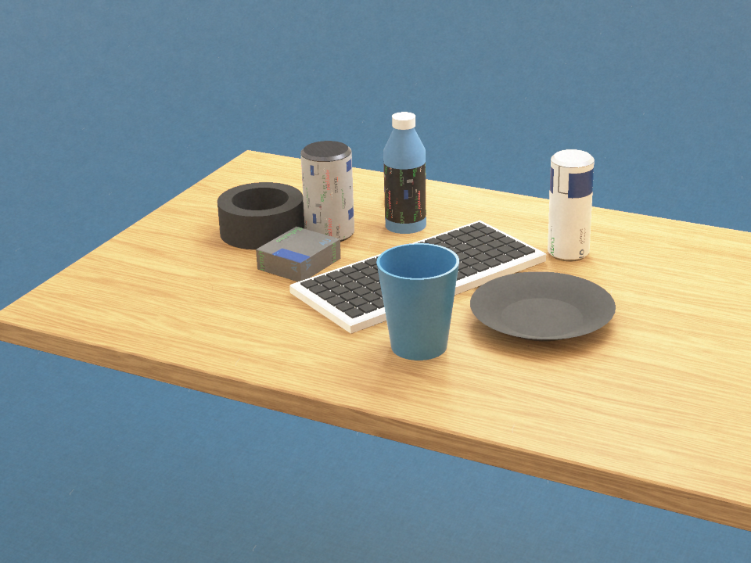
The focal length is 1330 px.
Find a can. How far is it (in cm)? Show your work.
Position in the image: (328, 188)
Opposite edges: (325, 140), (329, 235)
Size in the image = √((329 − 325)² + (235 − 140)²) = 95 px
Physical size ≈ 12.3 cm
Distance = focal length × physical size / size in the image = 1330 × 12.3 / 95 = 172.2 cm
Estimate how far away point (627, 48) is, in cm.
446.4
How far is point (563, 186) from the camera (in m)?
1.638
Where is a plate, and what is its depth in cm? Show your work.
Position in the image: (542, 306)
Opposite edges: (470, 306), (615, 306)
Size in the image = 615 − 470 = 145 px
Physical size ≈ 16.7 cm
Distance = focal length × physical size / size in the image = 1330 × 16.7 / 145 = 153.2 cm
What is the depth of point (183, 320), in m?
1.572
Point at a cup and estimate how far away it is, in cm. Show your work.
Position in the image: (418, 299)
Opposite edges: (417, 243), (417, 360)
Size in the image = 360 − 243 = 117 px
Physical size ≈ 13.1 cm
Distance = focal length × physical size / size in the image = 1330 × 13.1 / 117 = 148.9 cm
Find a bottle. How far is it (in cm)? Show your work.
Position in the image: (404, 177)
Opposite edges: (403, 112), (405, 233)
Size in the image = √((405 − 403)² + (233 − 112)²) = 121 px
Physical size ≈ 16.1 cm
Distance = focal length × physical size / size in the image = 1330 × 16.1 / 121 = 177.0 cm
